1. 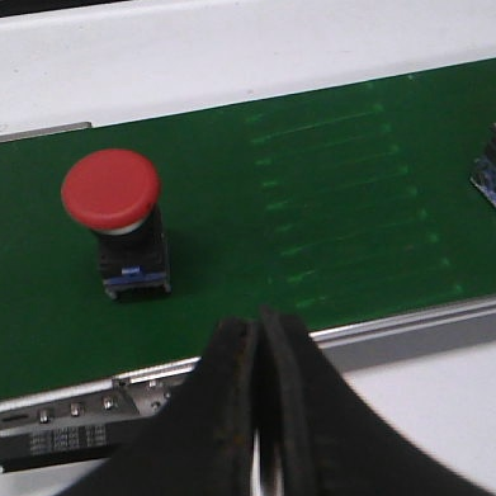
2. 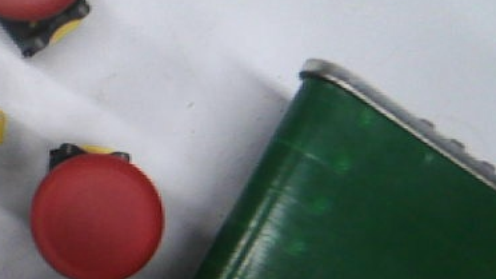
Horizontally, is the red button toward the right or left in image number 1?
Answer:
Left.
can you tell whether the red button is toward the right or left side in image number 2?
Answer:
Left.
